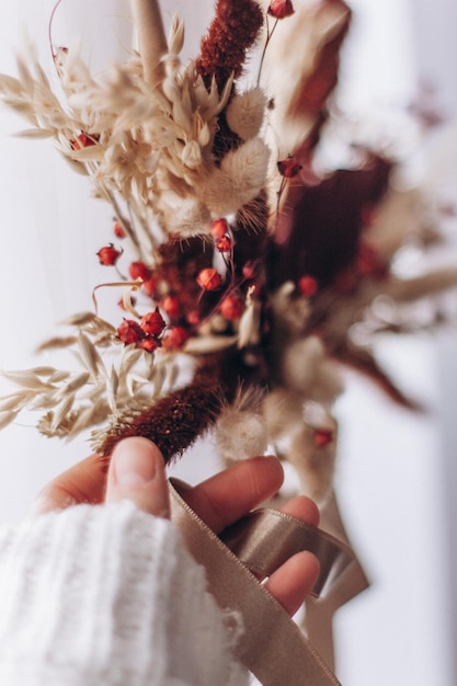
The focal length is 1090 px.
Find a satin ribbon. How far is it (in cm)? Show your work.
Position in the image: (256, 603)
Edges: (171, 480), (311, 684)
Size in pixels = √((311 − 171)² + (684 − 480)²) = 247 px
Actual size ≈ 10.5 cm
Depth = focal length × actual size / size in pixels = 1090 × 10.5 / 247 = 46.3 cm
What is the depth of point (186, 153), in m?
0.423
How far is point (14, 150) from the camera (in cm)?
51.4
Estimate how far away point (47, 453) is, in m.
0.544
